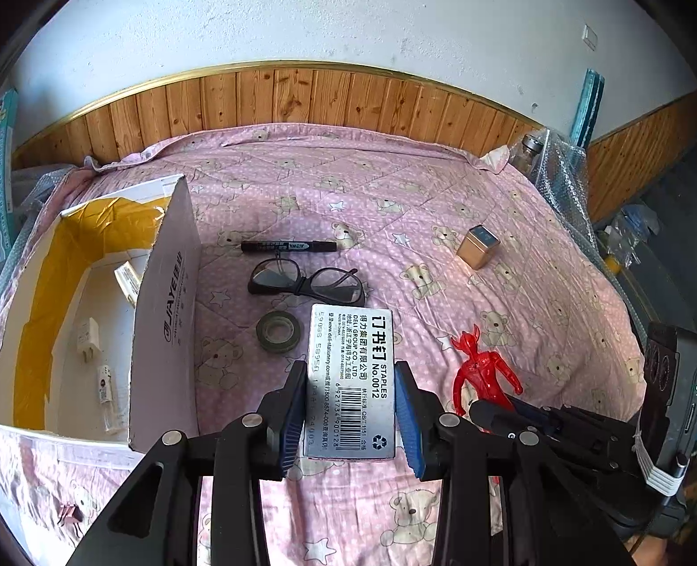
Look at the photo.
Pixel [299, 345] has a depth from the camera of 28 cm.
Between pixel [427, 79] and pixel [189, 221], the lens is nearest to pixel [189, 221].
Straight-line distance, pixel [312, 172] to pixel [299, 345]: 39 cm.
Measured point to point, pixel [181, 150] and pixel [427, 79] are 66 cm apart.
